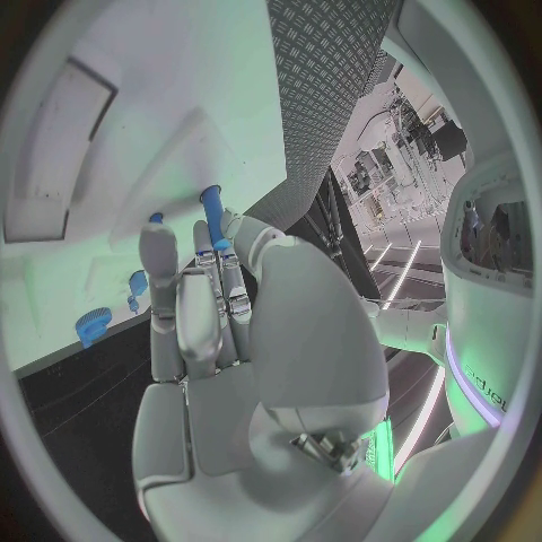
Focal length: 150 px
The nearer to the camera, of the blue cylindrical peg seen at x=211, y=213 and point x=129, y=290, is the blue cylindrical peg seen at x=211, y=213.
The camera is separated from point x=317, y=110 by 11.1 cm.
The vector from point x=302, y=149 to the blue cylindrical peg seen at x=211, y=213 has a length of 13.4 cm.
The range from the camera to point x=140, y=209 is 8.3 cm.
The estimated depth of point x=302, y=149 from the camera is 16.6 cm.
